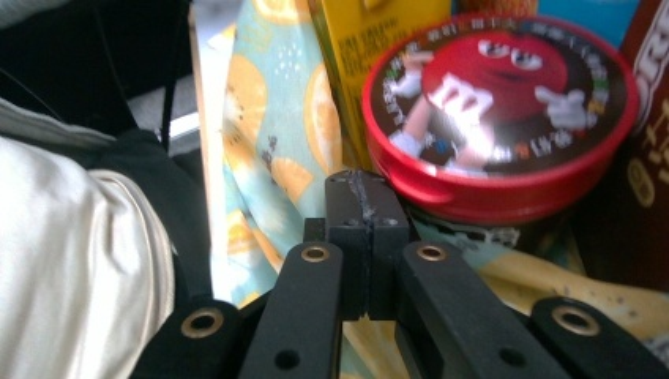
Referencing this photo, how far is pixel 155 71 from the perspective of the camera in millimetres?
1238

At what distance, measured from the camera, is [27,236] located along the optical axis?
0.562ft

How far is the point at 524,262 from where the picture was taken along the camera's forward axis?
0.265 ft

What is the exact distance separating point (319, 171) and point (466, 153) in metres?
0.04

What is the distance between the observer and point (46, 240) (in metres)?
0.18

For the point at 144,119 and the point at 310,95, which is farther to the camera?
the point at 144,119

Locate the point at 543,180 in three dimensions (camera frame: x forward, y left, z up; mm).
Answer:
(70, -43, 2)

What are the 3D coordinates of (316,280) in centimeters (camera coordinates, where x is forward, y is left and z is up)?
(6.4, 0.3, -1.7)

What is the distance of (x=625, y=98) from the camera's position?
0.08m

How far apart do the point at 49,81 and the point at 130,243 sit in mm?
266

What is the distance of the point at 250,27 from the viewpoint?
4.74 inches

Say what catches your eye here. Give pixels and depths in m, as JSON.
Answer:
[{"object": "red tin", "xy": [505, 103], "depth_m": 0.080}]

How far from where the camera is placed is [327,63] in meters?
0.11

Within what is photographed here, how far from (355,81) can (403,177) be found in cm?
4.5

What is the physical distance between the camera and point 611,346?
0.05m

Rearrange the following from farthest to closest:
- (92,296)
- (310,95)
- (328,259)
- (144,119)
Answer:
(144,119), (92,296), (310,95), (328,259)

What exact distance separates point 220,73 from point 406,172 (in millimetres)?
216
